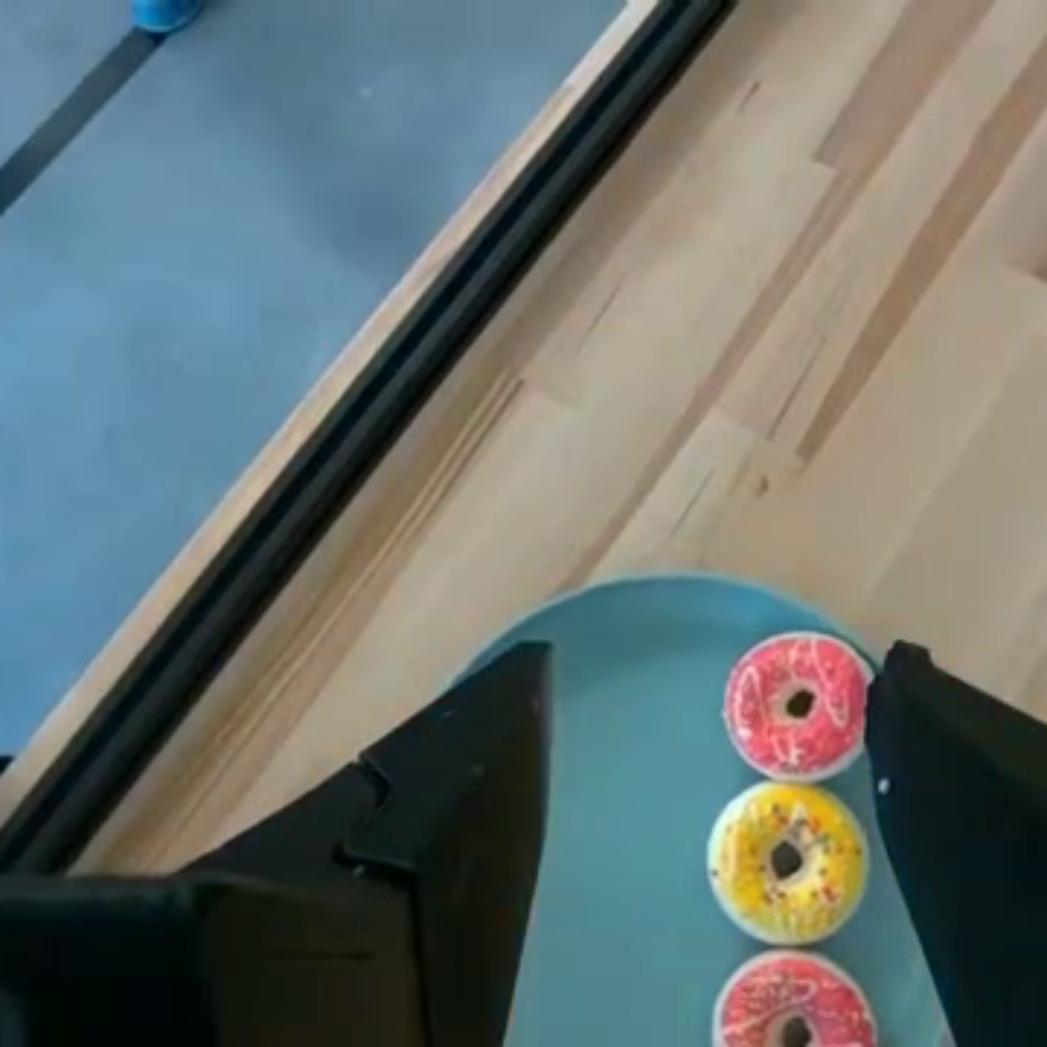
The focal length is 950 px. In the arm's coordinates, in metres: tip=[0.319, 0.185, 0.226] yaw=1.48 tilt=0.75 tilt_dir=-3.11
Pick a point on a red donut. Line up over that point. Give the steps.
Red donut: pixel (789, 1004)
Spot straight below the gripper: (745, 841)
Offset right in the picture ~ 0.011 m
Offset up in the picture ~ -0.046 m
Picture right, in the arm's axes = (cos(yaw), sin(yaw)) = (cos(1.48), sin(1.48)) = (0.091, 0.996)
Picture up, in the arm's axes = (-sin(yaw), cos(yaw)) = (-0.996, 0.091)
Move = offset right * picture right + offset up * picture up = 0.011 * (0.091, 0.996) + (-0.046) * (-0.996, 0.091) = (0.047, 0.007) m
New position = tip + move = (0.319, 0.185) + (0.047, 0.007) = (0.366, 0.192) m
Distance to move = sqrt(0.047**2 + 0.007**2) = 0.048 m
Lined up to begin with (within 0.02 m)? 0.048 >= 0.02, so no
